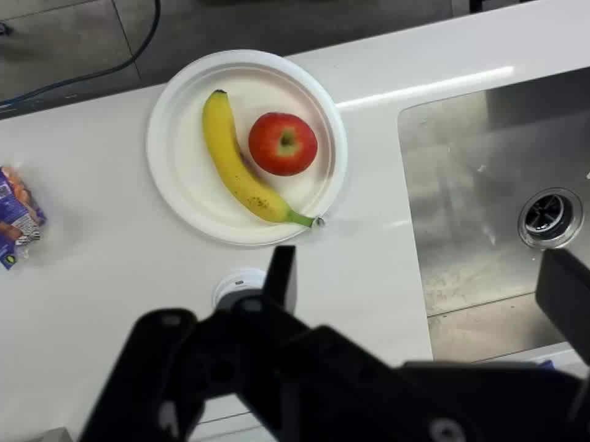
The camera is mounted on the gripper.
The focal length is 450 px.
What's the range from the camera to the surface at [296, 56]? 19.8 inches.
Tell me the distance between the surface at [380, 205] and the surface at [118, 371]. 19.5 inches.
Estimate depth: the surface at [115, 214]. 22.4 inches.
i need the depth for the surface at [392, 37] 19.5 inches.
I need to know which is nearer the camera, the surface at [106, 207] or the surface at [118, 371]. The surface at [118, 371].
